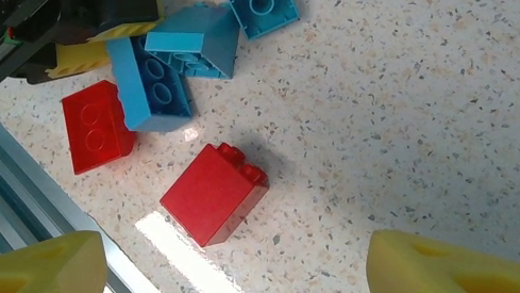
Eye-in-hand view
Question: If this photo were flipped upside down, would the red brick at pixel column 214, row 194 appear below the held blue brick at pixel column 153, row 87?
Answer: no

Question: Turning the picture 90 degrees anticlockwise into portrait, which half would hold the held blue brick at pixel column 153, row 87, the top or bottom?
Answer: bottom

